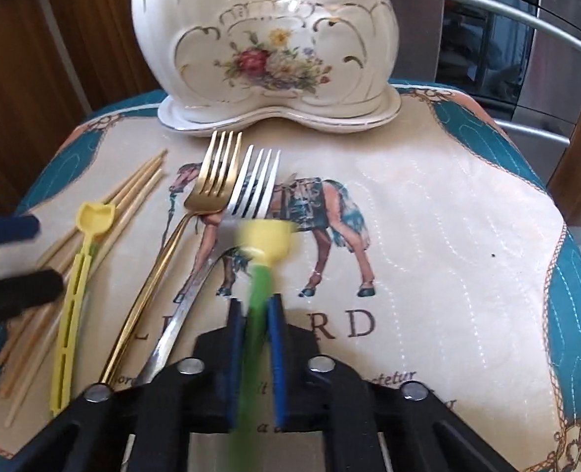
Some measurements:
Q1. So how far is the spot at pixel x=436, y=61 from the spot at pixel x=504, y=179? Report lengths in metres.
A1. That's roughly 0.347 metres.

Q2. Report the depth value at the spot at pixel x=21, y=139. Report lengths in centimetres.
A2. Around 33.8 centimetres.

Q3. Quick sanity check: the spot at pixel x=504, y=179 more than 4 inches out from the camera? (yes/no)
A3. Yes

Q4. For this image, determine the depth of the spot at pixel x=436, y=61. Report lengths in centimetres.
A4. It's roughly 40.1 centimetres from the lens.

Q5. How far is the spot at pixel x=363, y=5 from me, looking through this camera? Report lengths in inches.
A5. 5.1 inches.

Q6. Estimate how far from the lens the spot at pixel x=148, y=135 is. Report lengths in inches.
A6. Roughly 8.9 inches from the viewpoint.

